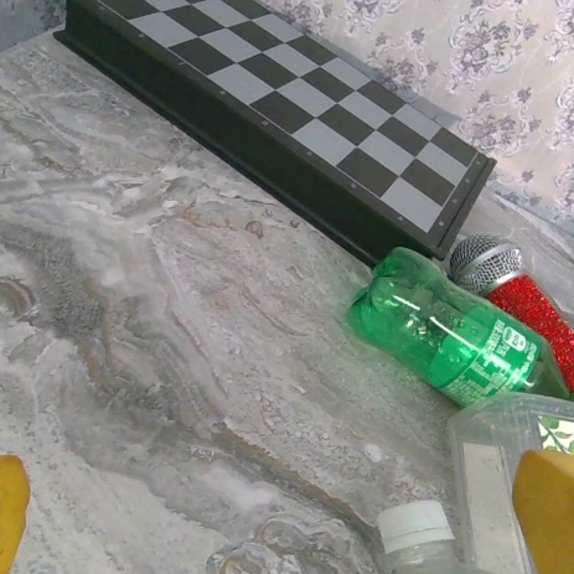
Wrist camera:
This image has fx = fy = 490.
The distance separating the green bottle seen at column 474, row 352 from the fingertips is 0.209 m.
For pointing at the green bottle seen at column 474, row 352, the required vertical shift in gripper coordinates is down.
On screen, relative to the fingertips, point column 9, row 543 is lower.
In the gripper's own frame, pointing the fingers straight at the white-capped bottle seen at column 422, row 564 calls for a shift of 0.066 m right and 0.117 m down.
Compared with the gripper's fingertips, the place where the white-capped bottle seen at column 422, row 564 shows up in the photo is lower.
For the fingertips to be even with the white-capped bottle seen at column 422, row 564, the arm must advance 0.067 m.
